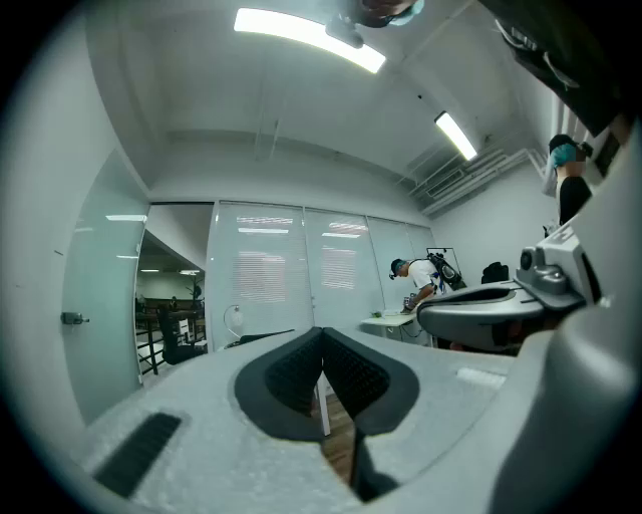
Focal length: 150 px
Operator: The spot at pixel [405, 239] from the spot at pixel [328, 284], distance?
Options: 1.85 m | 1.15 m
Robot: 1.85 m
Operator: distance from camera to the spot at pixel [328, 284]?
Options: 2.70 m | 1.80 m
Robot: 1.80 m
Operator: Depth estimate for the spot at pixel [229, 200], please.
Options: 2.87 m | 0.88 m | 5.18 m | 1.59 m
Robot: 1.59 m
Operator: Tell me how far into the scene the spot at pixel [333, 289] sits, measured from the camera.
Options: 13.70 m | 3.55 m | 1.81 m | 6.98 m
Robot: 1.81 m
Operator: I want to know how far the spot at pixel [405, 239] is from the camera.
Options: 4.68 m | 2.64 m
Robot: 2.64 m
